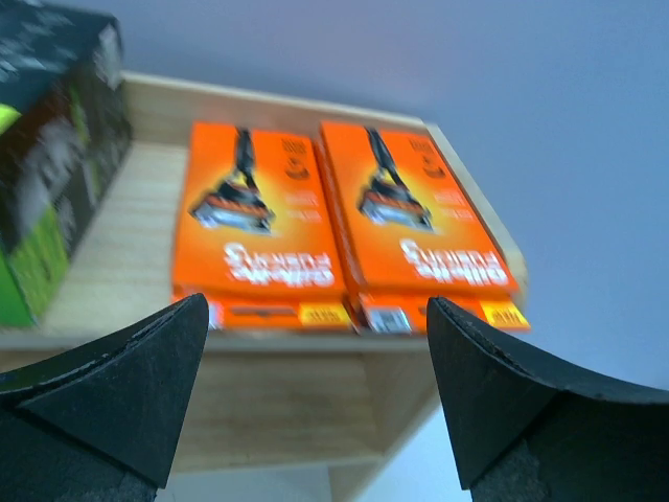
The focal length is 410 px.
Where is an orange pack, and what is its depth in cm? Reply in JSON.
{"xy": [254, 246], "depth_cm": 24.7}
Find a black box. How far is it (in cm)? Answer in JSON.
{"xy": [64, 122], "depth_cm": 21.3}
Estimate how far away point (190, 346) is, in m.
0.132
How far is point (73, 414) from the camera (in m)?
0.073
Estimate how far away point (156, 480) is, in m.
0.107
